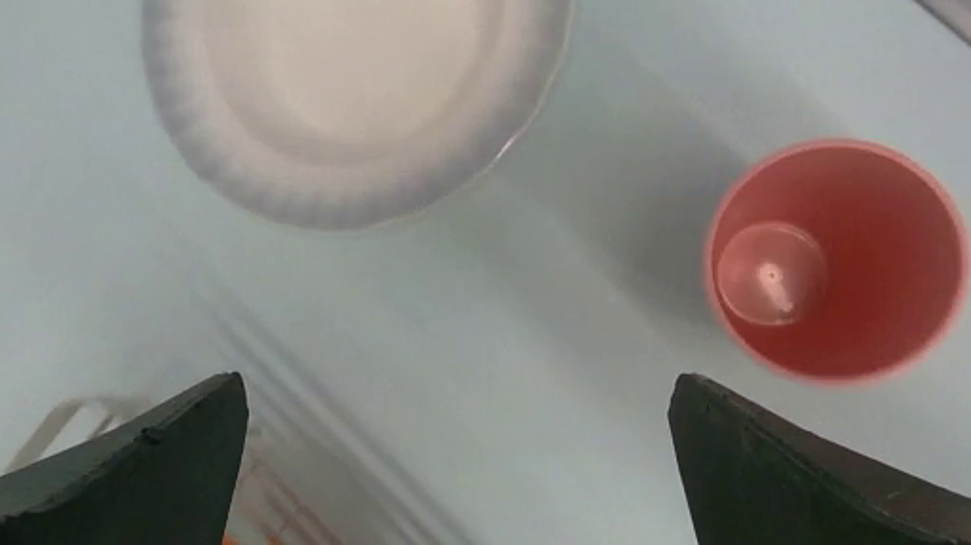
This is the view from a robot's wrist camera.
Operator: Would the pink tumbler at pixel column 838, row 240 survive a crop that discards the right half of the image?
1) no
2) yes
Robot: 1)
Operator: Should the camera pan left to bring the pink tumbler at pixel column 838, row 240 to the centre of the shot?
1) yes
2) no
Robot: 2)
